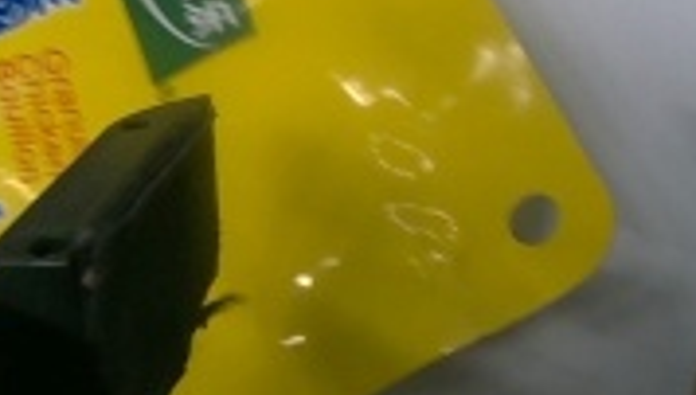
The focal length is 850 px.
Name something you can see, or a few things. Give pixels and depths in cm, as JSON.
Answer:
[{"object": "pouch", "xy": [33, 60], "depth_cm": 13.9}]

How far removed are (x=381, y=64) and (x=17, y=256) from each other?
69 mm

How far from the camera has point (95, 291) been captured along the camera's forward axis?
7.0 centimetres

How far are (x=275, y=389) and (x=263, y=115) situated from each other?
0.040m

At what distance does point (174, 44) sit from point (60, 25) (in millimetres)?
19

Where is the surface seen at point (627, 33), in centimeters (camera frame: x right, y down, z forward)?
(4.7, -2.7, 13.7)

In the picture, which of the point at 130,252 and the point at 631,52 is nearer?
the point at 130,252

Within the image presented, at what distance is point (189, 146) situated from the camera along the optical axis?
0.090m

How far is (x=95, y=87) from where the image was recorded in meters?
0.137

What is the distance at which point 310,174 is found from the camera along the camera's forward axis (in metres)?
0.123

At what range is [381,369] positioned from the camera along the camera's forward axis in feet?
0.380

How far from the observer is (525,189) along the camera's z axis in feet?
0.384

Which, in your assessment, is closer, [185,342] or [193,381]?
[185,342]

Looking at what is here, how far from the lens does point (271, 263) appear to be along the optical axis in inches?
4.72

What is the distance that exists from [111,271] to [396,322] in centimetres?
5.3

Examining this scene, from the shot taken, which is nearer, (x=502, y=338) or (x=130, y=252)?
(x=130, y=252)

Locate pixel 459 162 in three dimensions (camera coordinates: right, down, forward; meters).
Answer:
(0.016, -0.005, 0.119)

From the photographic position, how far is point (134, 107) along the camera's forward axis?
0.447 ft
